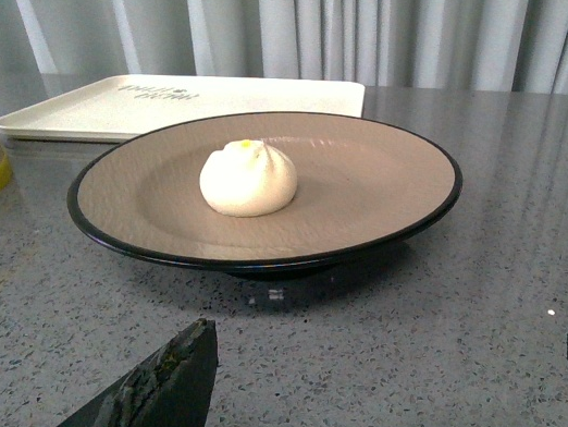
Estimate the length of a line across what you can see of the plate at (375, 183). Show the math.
True size ≈ 20.3 cm
Edges: (68, 206), (462, 181)
Apparent size = √((462 - 68)² + (206 - 181)²) = 395 px
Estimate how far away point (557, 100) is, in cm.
62.8
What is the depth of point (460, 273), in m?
0.25
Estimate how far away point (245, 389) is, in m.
0.18
